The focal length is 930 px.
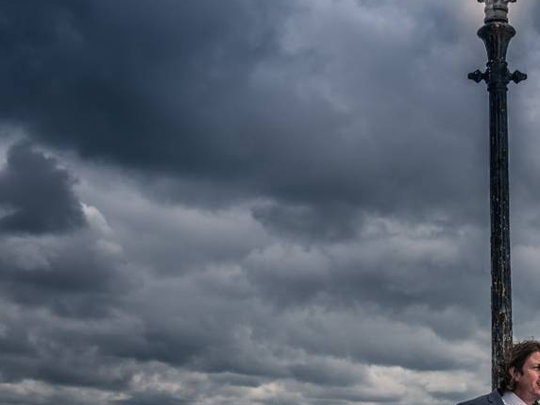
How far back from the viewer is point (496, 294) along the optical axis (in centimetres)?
520

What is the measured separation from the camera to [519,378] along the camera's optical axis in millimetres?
5129

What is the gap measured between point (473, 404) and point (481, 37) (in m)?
2.22

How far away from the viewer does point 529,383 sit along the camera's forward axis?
16.8 feet

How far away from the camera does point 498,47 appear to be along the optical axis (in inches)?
221

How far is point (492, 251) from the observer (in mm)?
5330

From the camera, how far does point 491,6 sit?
5481mm

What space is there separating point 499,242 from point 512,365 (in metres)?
0.70

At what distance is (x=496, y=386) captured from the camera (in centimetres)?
523

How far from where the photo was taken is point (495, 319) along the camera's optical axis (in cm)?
520

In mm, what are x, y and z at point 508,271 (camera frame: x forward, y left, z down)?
(5201, -1346, 390)

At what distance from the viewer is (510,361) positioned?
16.8 ft

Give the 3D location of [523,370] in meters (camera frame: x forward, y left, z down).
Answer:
(5.10, -1.40, 0.93)

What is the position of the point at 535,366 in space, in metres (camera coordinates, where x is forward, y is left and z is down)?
(5.08, -1.47, 0.91)

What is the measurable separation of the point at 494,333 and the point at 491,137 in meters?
1.17
